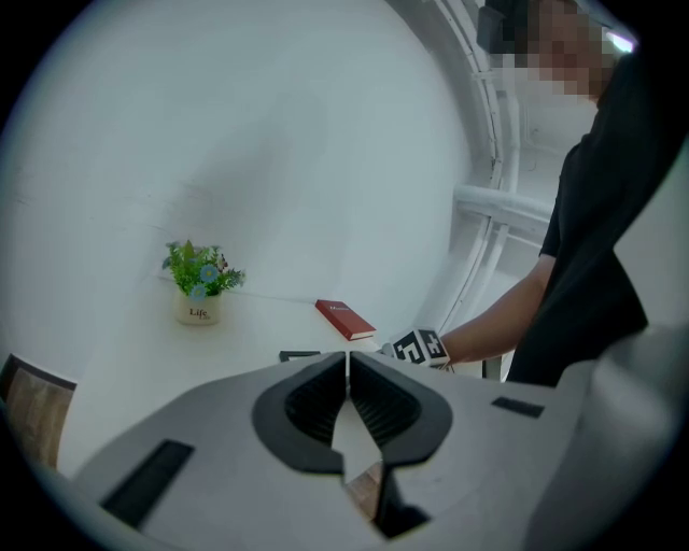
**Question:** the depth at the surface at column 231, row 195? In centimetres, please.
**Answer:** Around 41.0 centimetres.

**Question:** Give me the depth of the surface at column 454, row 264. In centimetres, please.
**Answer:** The camera is 158.1 centimetres from the surface at column 454, row 264.

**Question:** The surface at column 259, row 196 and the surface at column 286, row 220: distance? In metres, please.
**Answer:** I get 0.123 metres.

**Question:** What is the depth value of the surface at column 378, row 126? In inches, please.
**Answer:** Close to 23.4 inches.

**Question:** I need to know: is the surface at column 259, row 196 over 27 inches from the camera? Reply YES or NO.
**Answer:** NO.

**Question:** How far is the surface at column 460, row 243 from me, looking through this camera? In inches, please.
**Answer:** Approximately 61.8 inches.

